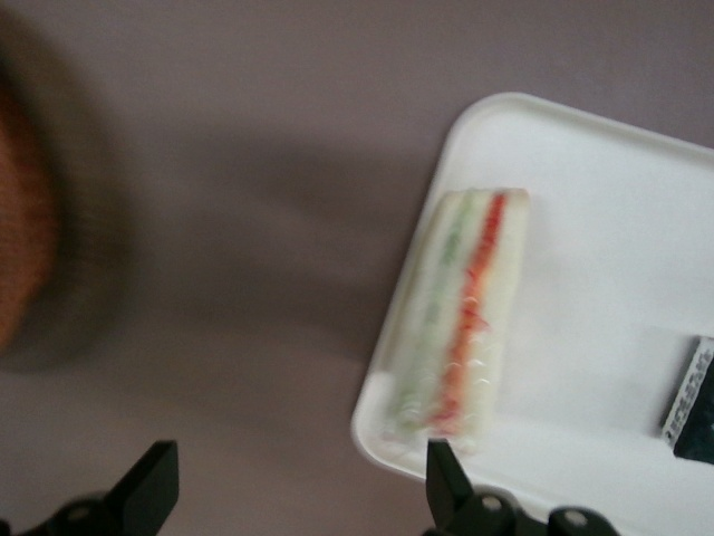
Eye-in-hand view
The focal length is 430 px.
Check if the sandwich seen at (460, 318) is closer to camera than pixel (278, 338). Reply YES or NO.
YES

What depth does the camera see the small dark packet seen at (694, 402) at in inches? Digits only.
10

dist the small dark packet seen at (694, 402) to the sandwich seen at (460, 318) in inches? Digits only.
6

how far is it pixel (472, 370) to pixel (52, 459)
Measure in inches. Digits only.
16

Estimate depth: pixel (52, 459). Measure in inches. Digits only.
16

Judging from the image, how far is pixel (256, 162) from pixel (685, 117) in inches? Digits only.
10

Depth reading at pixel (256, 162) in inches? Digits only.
11

